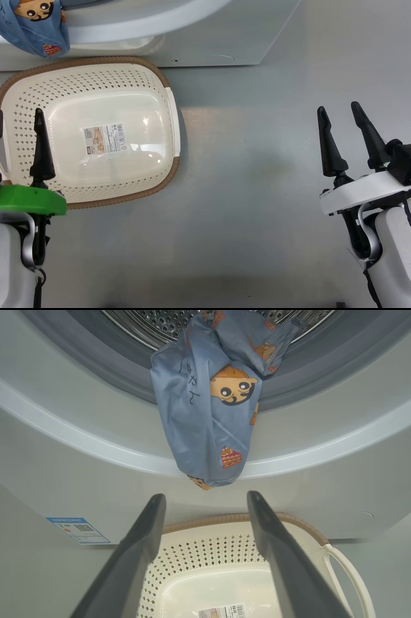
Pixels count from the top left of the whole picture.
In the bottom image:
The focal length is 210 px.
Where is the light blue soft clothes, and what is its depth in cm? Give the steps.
Position in the image: (207, 426)
Opposite edges: (151, 363), (257, 406)
Size in the image = sqrt((257 - 151)**2 + (406 - 363)**2) = 114 px
Physical size ~ 10.0 cm
Depth = focal length * physical size / size in the image = 210 * 10.0 / 114 = 18.4 cm
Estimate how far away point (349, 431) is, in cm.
20.9
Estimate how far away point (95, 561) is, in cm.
39.0
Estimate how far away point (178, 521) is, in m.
0.321
